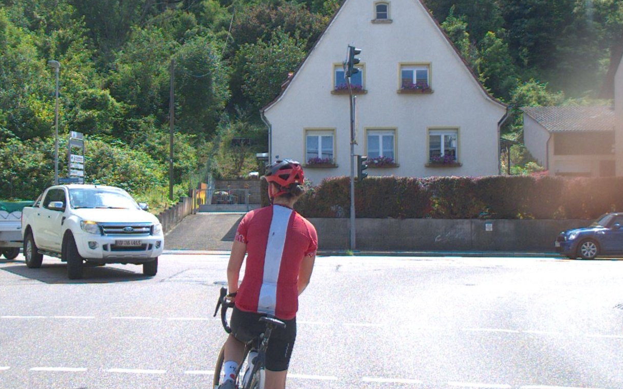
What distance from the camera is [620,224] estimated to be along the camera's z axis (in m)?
25.7

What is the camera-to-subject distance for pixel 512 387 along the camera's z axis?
23.0ft

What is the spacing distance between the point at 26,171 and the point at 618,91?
30192 millimetres

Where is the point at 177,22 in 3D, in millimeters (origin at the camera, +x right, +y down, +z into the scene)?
(-12393, -15157, 76011)

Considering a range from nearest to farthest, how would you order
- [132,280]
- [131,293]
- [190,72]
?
[131,293], [132,280], [190,72]

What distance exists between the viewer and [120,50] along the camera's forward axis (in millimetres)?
65271

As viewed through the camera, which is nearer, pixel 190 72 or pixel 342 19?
pixel 342 19

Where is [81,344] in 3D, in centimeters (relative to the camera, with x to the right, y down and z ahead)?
(-243, 152, 866)

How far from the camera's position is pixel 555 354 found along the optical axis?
8609 mm

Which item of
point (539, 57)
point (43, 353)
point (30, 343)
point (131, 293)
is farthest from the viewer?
point (539, 57)

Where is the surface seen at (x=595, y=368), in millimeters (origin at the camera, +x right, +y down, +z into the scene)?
(2621, 1533, 7908)

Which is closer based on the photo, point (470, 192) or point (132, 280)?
point (132, 280)

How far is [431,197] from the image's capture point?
29943mm

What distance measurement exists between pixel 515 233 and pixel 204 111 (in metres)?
29.7

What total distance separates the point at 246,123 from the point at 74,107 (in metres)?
17.3

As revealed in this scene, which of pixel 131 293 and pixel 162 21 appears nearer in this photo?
pixel 131 293

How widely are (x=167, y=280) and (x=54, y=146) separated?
1973 cm

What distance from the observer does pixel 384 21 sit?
35199 mm

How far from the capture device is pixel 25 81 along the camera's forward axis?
36.4 meters

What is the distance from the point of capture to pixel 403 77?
40.3m

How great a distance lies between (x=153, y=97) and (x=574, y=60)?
3509 centimetres

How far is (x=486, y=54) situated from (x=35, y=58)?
3717 cm

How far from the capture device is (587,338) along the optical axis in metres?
9.80
